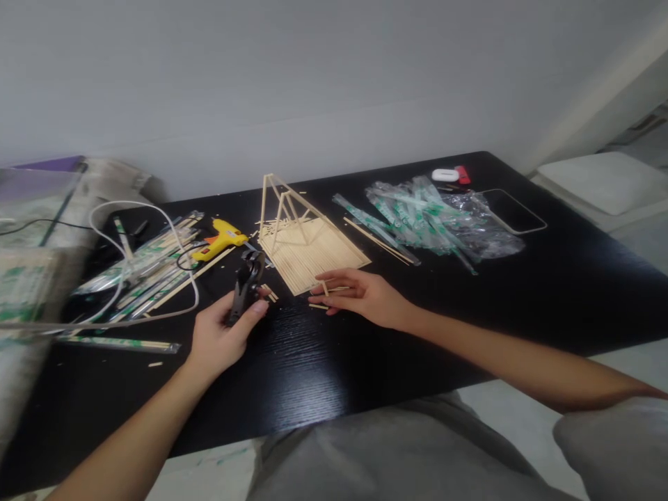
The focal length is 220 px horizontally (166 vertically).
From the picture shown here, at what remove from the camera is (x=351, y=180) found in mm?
536

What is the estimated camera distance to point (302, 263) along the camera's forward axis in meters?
0.41

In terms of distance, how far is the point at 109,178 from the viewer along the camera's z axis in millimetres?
546

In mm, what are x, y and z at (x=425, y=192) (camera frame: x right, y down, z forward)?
(197, -166, 485)

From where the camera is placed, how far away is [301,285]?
0.39 m

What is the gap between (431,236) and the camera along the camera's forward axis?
43.4 cm

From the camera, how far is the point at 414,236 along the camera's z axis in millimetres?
428

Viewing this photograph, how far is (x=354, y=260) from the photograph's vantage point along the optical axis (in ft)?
1.33

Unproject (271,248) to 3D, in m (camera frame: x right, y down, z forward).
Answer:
(-0.124, -0.005, 0.431)

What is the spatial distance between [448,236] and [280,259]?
12.74 inches

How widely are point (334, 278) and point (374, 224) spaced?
0.20 m

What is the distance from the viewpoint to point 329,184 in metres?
0.54

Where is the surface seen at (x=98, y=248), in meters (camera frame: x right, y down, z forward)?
(-0.486, -0.005, 0.441)

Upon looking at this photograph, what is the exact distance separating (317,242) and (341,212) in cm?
15.3

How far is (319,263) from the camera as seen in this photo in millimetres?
409

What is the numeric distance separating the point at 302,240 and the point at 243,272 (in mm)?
209
